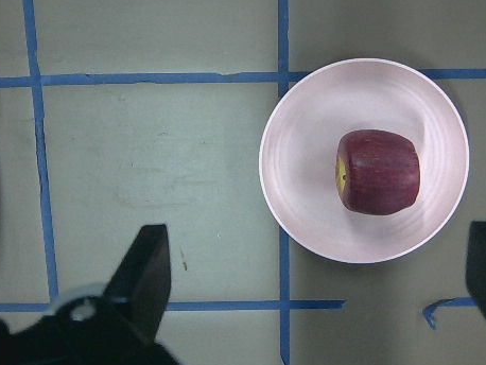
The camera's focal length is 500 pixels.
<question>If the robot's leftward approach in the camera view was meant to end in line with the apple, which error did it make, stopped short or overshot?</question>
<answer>overshot</answer>
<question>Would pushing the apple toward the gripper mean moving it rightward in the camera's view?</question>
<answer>no</answer>
